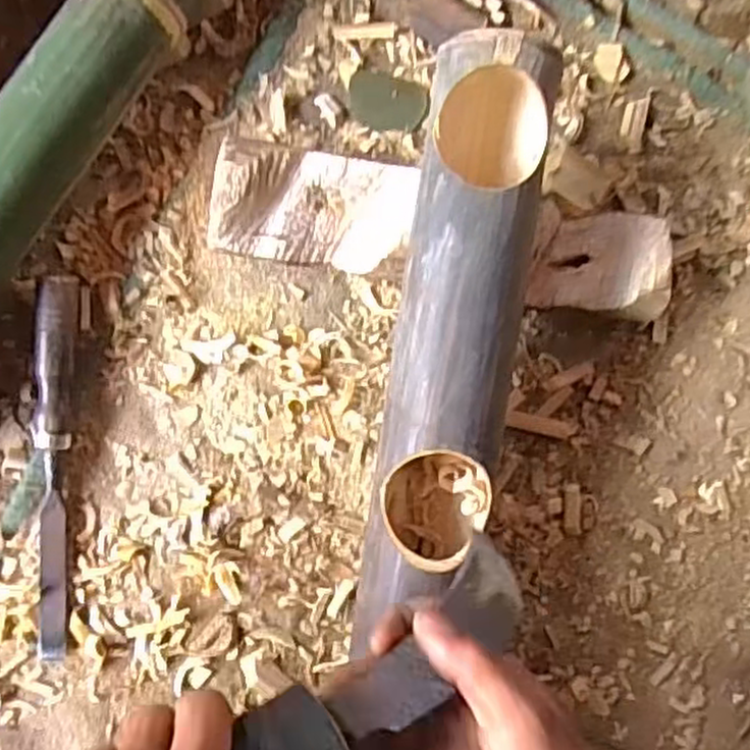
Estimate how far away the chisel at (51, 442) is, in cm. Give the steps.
Edge pixels: (58, 276), (44, 659)
Physical size ≈ 24.5 cm
Size in pixels = √((58 - 44)² + (659 - 276)²) = 383 px
Focal length ≈ 760 px
Depth = focal length × physical size / size in pixels = 760 × 24.5 / 383 = 48.6 cm
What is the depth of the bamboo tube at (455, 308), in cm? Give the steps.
Edge pixels: (463, 33), (362, 654)
Physical size ≈ 37.6 cm
Size in pixels = √((463 - 362)² + (654 - 33)²) = 629 px
Depth = focal length × physical size / size in pixels = 760 × 37.6 / 629 = 45.4 cm
